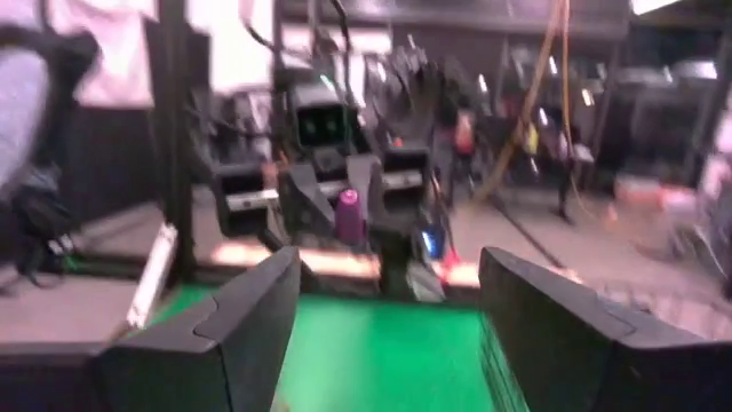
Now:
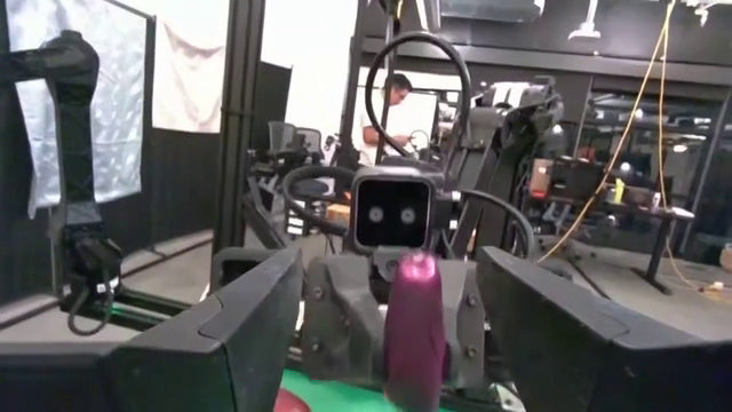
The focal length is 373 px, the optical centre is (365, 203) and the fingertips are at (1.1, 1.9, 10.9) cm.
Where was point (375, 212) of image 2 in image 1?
[310, 127]
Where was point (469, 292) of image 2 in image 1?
[375, 176]
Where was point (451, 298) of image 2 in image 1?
[363, 183]
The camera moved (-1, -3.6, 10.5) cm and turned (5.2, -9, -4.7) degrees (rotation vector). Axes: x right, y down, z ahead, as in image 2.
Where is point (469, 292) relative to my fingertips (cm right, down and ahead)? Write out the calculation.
Same point in image 1: (375, 176)
Lens distortion: small
Without the rotation = (375, 176) rotated by (-5.2, 9, 4.7) degrees = (435, 213)
Shift in y = 213 - 292 = -79 px
Pixels from centre = 213 - 203 = 10 px
Depth = (focal length · move down - pixels from centre · move ahead) / shift = (373 · (-3.6) - 10 · 10.5) / (-79) = (-1342.8 - 105) / (-79) = -1447.8 / (-79) = 18.3 cm
Right of the camera = (x - centre x) · depth / focal length = (469 - 365) · 18.3 / 373 = 5.1 cm
Down from the camera = (y - centre y) · depth / focal length = (292 - 203) · 18.3 / 373 = 4.4 cm
Offset = (right, down, depth) - fingertips = (5.1, 4.4, 18.3) - (1.1, 1.9, 10.9) = (4.0, 2.5, 7.4) cm
Is that point where the fingertips would close? no
